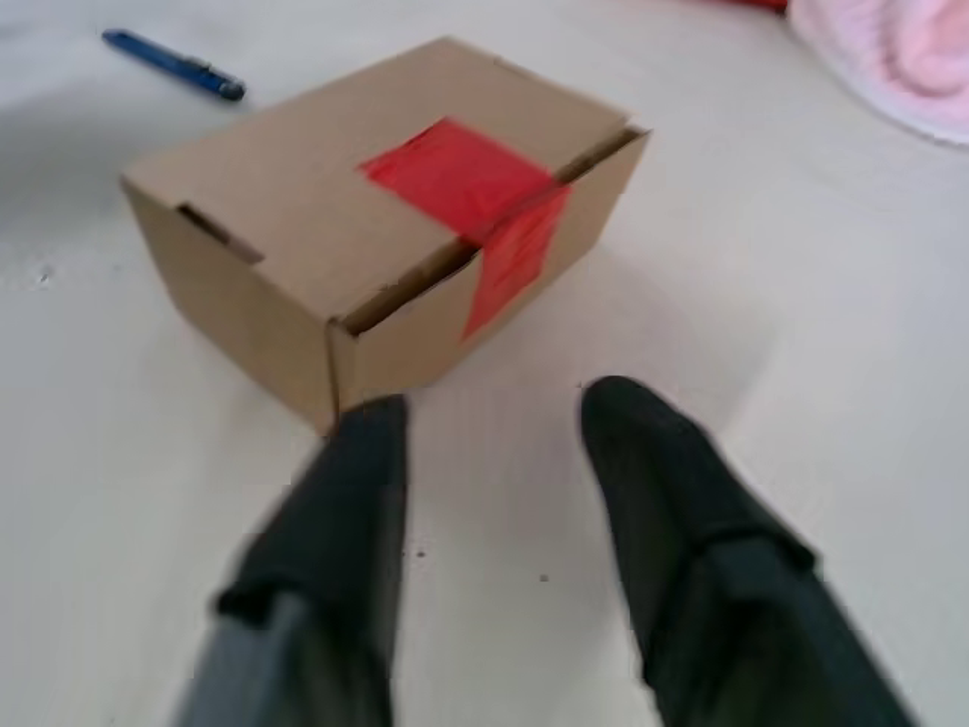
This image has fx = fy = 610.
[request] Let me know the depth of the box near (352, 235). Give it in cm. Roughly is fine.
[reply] Maybe 16 centimeters.
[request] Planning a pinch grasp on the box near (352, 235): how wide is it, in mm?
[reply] Best guess: 105 millimeters.
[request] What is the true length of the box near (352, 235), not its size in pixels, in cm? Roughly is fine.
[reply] Somewhere around 16 centimeters.
